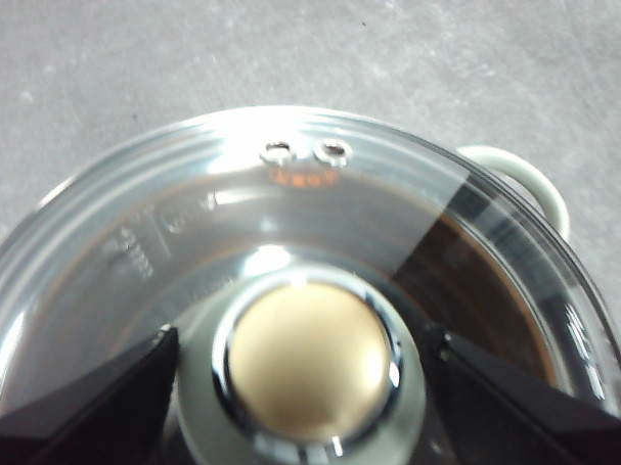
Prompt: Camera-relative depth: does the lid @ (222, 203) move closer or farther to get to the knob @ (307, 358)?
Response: closer

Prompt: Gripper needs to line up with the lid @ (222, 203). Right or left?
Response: left

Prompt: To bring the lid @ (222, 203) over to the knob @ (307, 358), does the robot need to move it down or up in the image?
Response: down

